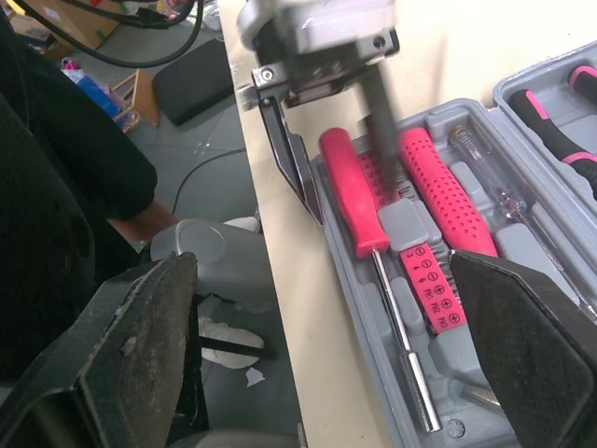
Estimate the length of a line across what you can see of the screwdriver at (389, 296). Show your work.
Physical span: about 17.0 cm
Endpoints: (330, 128), (437, 430)
Span in pixels = sqrt((437 - 330)^2 + (430 - 128)^2) = 320 px
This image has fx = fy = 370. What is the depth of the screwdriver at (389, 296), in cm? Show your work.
Distance from the camera = focal length * physical span / span in pixels = 370 * 17.0 / 320 = 19.7 cm
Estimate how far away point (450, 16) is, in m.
0.309
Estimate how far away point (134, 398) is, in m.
0.062
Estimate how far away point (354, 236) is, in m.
0.203
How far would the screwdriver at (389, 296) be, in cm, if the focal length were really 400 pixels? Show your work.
Distance from the camera = focal length * physical span / span in pixels = 400 * 17.0 / 320 = 21.2 cm
